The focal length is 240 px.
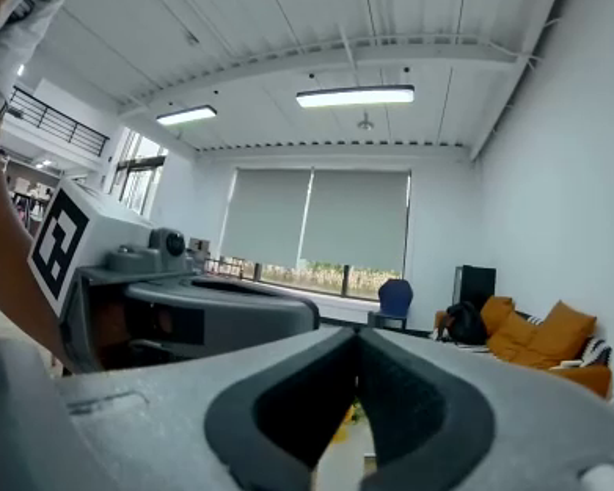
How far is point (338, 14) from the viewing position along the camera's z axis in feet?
4.71

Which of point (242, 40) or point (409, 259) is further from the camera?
point (409, 259)

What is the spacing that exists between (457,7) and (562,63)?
3.063ft

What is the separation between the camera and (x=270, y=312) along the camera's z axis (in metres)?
0.13

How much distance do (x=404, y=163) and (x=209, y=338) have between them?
13.039ft

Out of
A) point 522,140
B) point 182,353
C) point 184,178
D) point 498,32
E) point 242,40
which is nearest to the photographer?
point 182,353

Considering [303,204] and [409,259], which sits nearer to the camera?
[409,259]

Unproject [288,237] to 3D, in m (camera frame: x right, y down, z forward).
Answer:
(-0.332, -0.133, 4.202)

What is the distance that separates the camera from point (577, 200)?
852 mm

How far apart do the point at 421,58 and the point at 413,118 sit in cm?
121.6

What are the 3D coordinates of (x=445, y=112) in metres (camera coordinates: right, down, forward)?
(1.712, -1.687, 2.356)

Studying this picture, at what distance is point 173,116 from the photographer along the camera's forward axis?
117.91 inches

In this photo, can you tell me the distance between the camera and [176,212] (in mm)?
5103

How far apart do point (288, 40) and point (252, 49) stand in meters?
0.45

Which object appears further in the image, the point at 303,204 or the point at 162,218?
the point at 162,218

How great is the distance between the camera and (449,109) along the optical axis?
227.1cm

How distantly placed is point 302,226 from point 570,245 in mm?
3641

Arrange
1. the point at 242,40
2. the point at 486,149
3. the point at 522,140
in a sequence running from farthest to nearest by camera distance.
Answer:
the point at 486,149
the point at 242,40
the point at 522,140

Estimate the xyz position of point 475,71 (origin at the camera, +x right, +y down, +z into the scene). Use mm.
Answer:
(1622, -1734, 1579)

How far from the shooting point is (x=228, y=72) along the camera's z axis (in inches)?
93.27

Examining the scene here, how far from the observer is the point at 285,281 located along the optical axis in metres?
4.28

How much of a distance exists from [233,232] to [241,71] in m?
2.95

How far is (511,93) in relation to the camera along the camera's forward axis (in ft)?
4.82
